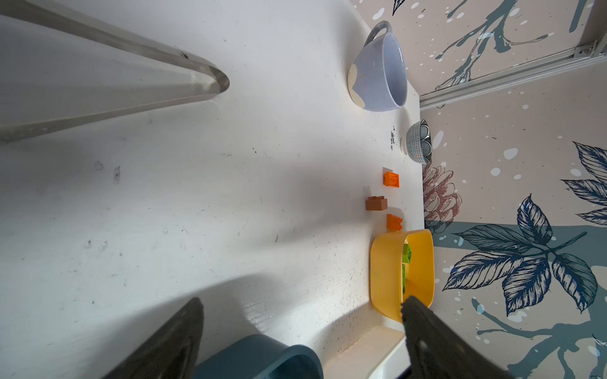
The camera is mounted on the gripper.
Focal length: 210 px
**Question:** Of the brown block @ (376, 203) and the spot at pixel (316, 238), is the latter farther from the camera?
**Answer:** no

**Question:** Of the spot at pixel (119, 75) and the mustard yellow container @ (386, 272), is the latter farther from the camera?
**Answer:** yes

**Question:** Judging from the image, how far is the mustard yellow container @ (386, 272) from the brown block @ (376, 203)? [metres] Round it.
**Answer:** 0.12

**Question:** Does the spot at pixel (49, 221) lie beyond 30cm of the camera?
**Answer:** no

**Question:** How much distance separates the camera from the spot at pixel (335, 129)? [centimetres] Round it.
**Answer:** 36

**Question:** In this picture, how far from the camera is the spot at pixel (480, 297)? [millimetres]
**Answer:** 673

